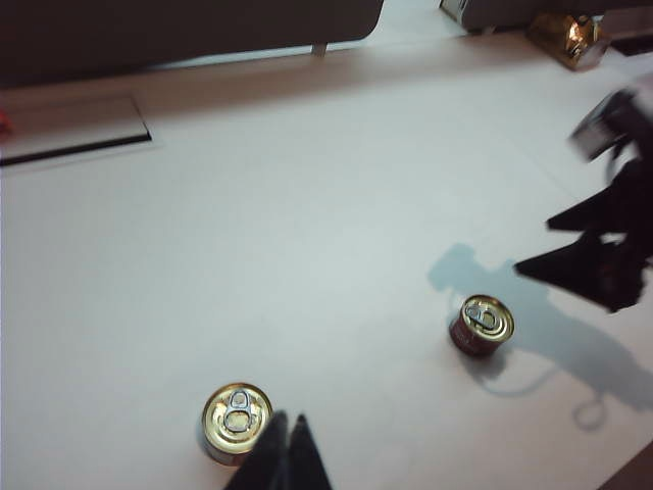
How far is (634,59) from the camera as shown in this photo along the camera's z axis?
1055 millimetres

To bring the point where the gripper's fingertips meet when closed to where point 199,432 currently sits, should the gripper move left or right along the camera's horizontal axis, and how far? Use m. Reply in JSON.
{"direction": "left", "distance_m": 0.103}

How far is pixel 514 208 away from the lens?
645mm

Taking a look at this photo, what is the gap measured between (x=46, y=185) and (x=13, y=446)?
277 mm

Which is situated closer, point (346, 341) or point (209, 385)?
point (209, 385)

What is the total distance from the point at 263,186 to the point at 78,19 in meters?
0.29

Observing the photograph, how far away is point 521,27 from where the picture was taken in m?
1.02

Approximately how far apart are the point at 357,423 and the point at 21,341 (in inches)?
11.84

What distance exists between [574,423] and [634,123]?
0.971 ft

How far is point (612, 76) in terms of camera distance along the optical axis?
0.98 m

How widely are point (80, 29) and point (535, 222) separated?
2.061 feet

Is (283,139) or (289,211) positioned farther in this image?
(283,139)

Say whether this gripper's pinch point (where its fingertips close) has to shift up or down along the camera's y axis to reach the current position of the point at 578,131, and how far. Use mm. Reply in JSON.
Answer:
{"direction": "up", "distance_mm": 123}

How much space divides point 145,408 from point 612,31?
1.14m

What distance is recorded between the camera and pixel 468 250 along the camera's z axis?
1.895ft

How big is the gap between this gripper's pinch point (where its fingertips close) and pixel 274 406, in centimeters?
33.5

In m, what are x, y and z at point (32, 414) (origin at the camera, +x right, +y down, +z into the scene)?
(-0.241, 0.134, 0.368)

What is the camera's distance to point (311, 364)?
0.44 meters

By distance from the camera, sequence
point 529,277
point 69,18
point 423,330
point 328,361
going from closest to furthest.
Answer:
point 529,277 < point 328,361 < point 423,330 < point 69,18

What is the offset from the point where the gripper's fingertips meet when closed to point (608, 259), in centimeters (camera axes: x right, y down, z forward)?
(20.1, -2.8, 23.1)

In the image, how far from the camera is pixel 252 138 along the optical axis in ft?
2.04

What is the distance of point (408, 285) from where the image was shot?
1.721 feet

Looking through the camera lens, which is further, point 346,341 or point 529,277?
point 346,341

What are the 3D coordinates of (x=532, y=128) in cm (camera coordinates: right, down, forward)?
(33.1, -19.9, 78.3)

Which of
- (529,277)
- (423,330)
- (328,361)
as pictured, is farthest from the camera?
(423,330)

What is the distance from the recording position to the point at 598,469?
0.43m

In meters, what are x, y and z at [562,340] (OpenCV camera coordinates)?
(0.254, 0.105, 0.521)
